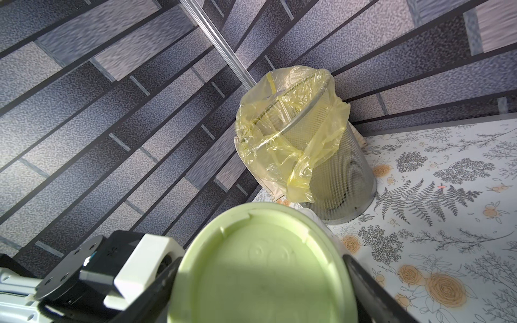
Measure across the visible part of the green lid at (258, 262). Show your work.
Physical size ~ 7.5 cm
Edges: (181, 262), (343, 262)
Size in pixels = 343 - 181 = 162 px
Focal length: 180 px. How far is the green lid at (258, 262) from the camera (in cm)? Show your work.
Distance = focal length * physical size / size in pixels = 180 * 7.5 / 162 = 8.3 cm
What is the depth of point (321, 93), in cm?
29.4
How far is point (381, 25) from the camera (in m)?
0.405
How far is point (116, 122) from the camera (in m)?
0.582
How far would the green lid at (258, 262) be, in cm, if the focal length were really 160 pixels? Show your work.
Distance = focal length * physical size / size in pixels = 160 * 7.5 / 162 = 7.4 cm
